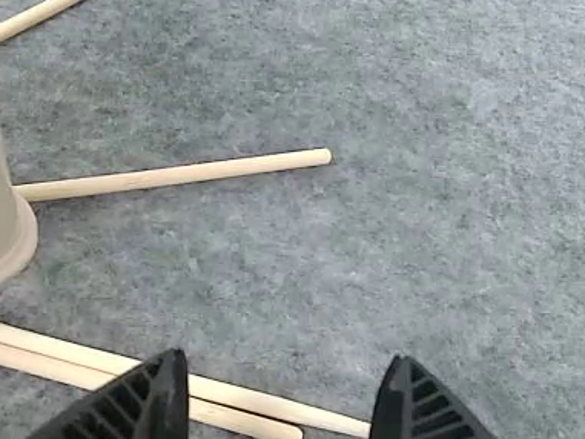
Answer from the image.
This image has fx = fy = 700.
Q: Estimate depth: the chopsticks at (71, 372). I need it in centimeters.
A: 18.0 cm.
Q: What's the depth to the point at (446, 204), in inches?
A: 9.4 in.
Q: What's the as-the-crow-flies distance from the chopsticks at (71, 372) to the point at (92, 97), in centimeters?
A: 10.4 cm.
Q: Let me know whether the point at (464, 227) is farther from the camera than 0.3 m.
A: No.
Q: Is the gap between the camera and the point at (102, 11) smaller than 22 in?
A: Yes.
